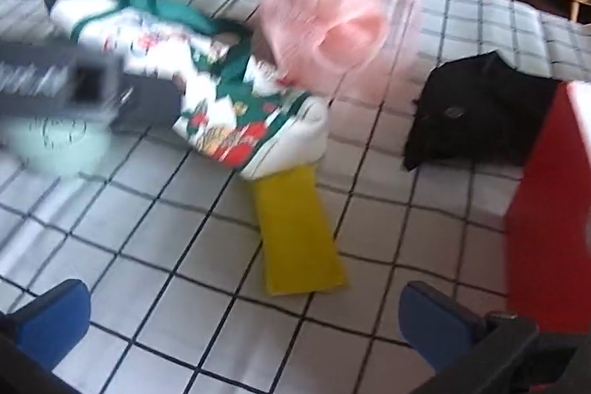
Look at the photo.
Starting from the middle of the photo, should the arm slide left or right to avoid the bowl at pixel (57, 149)?
(a) left
(b) right
(b) right
Suppose the picture is shown in a mirror. Does the bowl at pixel (57, 149) then appear on the right?
(a) yes
(b) no
(a) yes
